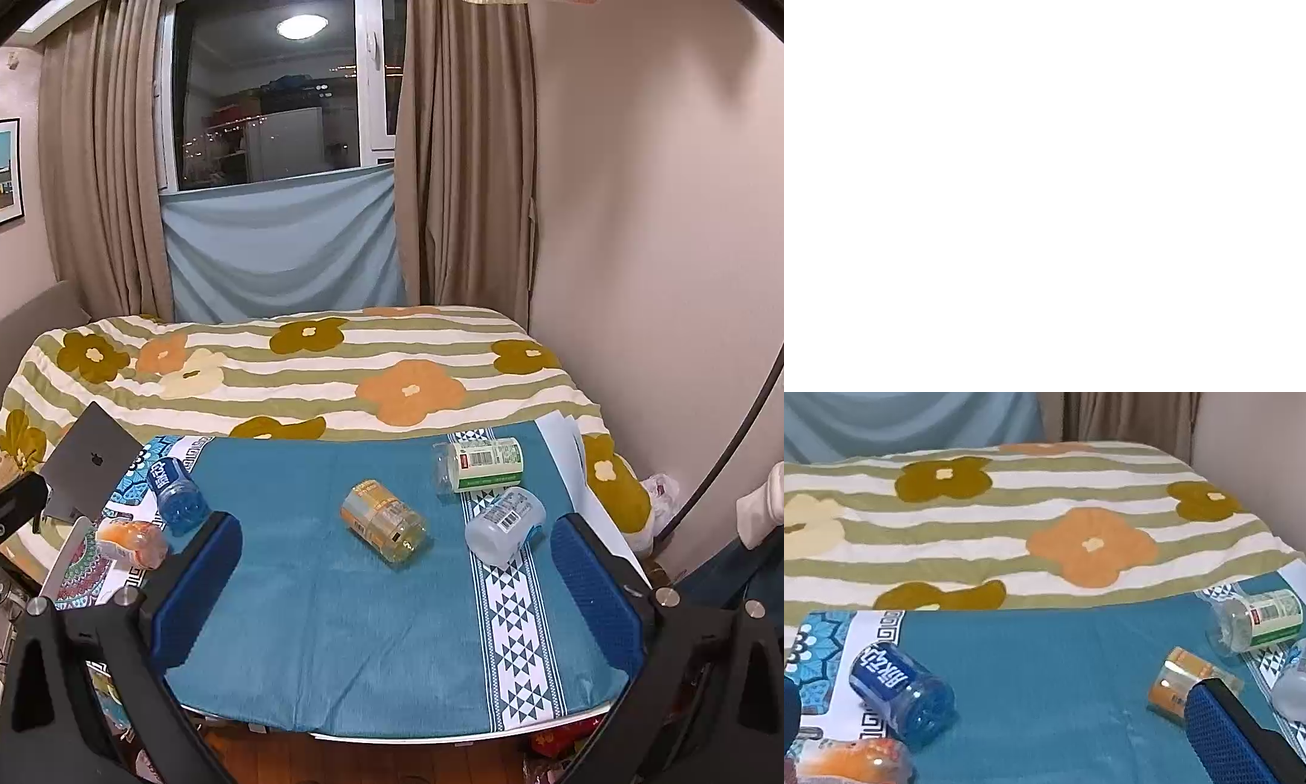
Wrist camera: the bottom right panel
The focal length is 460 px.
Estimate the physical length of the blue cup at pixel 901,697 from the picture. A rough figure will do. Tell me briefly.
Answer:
At full length, the blue cup at pixel 901,697 measures close to 105mm.
